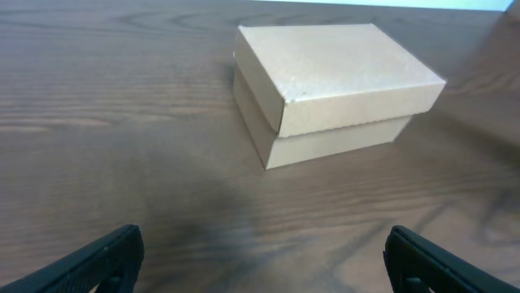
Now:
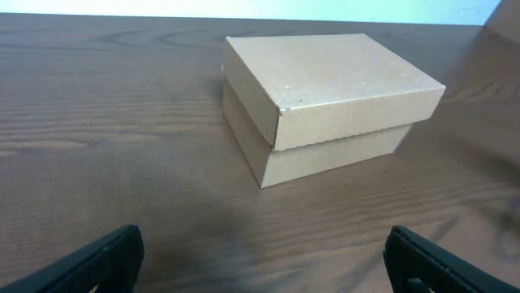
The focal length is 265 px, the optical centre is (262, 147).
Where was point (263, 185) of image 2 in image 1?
[268, 167]
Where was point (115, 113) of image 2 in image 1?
[134, 94]
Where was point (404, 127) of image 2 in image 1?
[403, 118]
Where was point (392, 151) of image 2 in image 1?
[391, 140]
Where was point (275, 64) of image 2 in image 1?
[283, 55]
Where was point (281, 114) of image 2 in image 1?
[286, 105]
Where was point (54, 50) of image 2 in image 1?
[75, 30]
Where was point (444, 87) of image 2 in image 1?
[444, 82]
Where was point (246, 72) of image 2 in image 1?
[256, 62]
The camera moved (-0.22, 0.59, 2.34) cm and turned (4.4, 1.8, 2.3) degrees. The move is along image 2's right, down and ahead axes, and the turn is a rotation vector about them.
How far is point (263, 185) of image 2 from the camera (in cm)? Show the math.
Same point in image 1: (268, 167)
Lens distortion: small
With the camera's turn undone = (268, 167) rotated by (-4.4, -1.8, -2.3) degrees = (261, 188)
Parallax in y = 188 - 185 = 3 px, too small to triangulate
Depth by eye ≈ 27.3 cm
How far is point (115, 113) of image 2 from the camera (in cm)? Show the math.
Same point in image 1: (134, 94)
Lens distortion: small
With the camera's turn undone = (134, 94) rotated by (-4.4, -1.8, -2.3) degrees = (124, 120)
Parallax in x = 124 - 115 = 9 px, too small to triangulate
Depth by eye ≈ 31.8 cm
